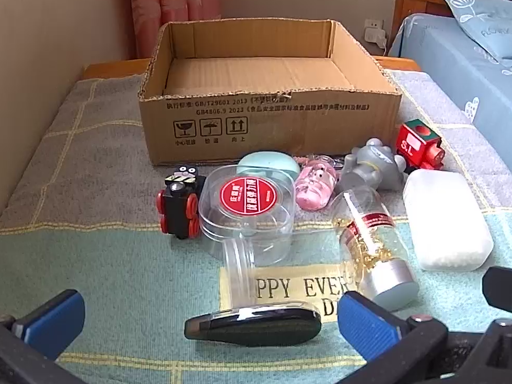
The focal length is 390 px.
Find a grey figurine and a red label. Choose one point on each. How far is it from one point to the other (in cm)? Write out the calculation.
Grey figurine: at (371, 165), depth: about 33.0 cm
Red label: at (246, 196), depth: about 30.1 cm
Difference in the image plane: about 12.0 cm
Depth difference = 33.0 - 30.1 = 2.9 cm
Straight-line distance = sqrt(difference in the image plane^2 + depth difference^2) = sqrt(12.0^2 + 2.9^2) = 12.3 cm
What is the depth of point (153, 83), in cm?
40.1
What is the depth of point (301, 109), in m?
0.350
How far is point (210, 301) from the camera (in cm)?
27.9
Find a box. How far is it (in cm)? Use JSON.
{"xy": [269, 106], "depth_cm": 34.7}
